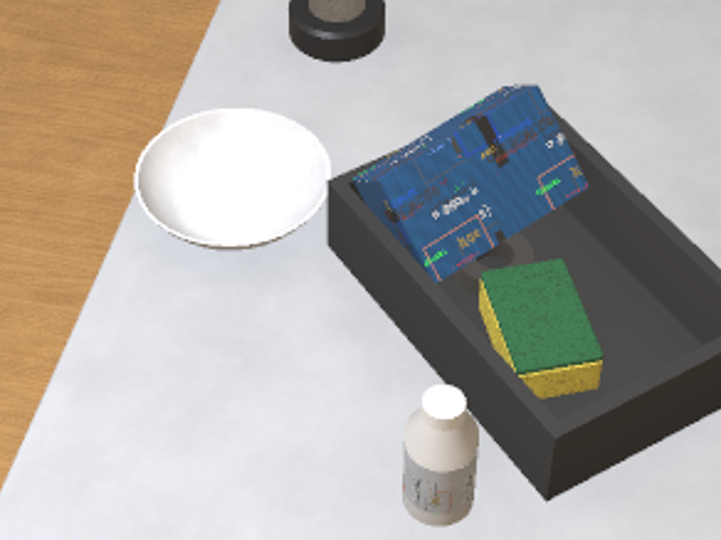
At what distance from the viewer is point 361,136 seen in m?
1.586

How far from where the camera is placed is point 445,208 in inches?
54.94

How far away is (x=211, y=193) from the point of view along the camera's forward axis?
5.027 ft

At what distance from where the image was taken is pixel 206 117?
1549mm

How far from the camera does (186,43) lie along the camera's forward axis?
2.906 metres

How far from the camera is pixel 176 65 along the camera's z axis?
2.870 m

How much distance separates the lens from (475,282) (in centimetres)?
144.8

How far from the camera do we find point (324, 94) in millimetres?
1622

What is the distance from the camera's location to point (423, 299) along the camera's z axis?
1.372 m
